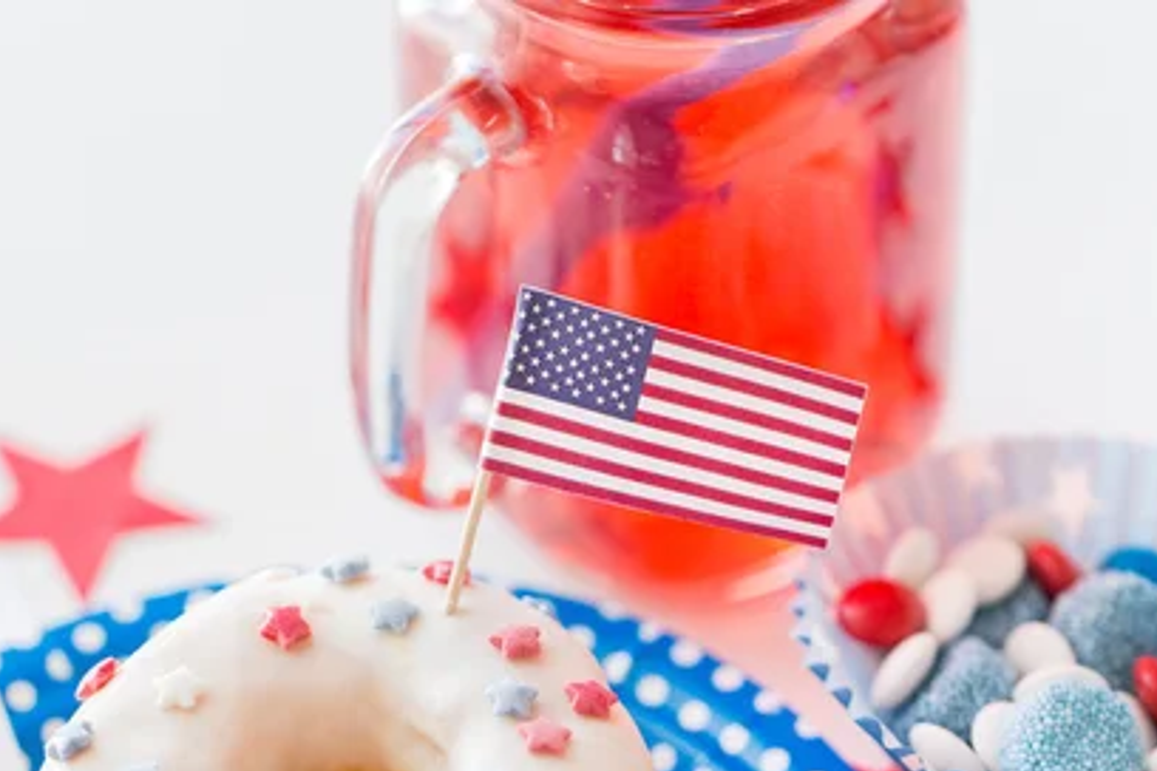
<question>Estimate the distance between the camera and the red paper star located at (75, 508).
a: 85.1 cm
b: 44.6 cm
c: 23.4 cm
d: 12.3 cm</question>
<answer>b</answer>
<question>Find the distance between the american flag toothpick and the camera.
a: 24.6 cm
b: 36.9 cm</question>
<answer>b</answer>
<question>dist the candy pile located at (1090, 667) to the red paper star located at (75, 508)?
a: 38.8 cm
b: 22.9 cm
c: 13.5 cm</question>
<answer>c</answer>
